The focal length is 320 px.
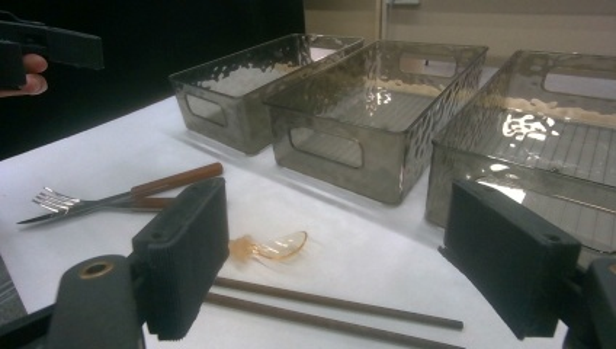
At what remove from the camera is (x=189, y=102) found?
0.414 metres

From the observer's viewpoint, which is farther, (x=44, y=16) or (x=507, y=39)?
(x=507, y=39)

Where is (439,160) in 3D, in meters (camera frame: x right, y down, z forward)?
(0.096, -0.010, 0.230)

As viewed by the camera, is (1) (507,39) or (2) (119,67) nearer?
(2) (119,67)

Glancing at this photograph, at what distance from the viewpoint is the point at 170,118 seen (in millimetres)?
497

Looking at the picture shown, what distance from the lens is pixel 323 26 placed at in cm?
187.6

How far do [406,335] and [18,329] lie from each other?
0.190 metres

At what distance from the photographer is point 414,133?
0.260 metres

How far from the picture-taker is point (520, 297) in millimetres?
65

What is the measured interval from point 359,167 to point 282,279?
118mm

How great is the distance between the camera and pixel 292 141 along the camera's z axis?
0.322 metres

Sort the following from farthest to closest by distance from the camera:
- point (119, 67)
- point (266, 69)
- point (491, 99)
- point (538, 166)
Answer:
point (119, 67), point (266, 69), point (491, 99), point (538, 166)

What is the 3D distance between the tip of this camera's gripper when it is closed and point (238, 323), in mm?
145

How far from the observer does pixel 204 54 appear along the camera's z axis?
1.256m

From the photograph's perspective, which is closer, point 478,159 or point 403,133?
point 478,159

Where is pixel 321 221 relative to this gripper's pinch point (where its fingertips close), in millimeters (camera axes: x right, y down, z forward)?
(4, 35, 169)

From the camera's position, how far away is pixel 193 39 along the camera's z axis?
3.921ft

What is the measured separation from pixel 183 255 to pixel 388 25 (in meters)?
1.830

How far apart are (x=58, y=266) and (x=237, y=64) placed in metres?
0.359

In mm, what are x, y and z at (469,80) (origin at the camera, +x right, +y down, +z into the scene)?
(190, -110, 367)

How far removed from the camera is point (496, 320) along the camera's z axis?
194 mm

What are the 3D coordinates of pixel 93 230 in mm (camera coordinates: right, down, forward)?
(-206, 54, 302)

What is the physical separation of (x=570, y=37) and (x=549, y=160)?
1232 mm

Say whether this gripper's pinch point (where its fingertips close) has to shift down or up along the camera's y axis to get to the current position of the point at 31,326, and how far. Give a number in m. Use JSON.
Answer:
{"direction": "down", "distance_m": 0.020}

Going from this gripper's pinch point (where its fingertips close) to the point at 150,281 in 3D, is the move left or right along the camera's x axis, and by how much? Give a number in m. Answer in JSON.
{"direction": "left", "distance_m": 0.043}

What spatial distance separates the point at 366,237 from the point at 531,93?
30.2 cm

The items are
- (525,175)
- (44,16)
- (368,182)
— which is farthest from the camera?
(44,16)
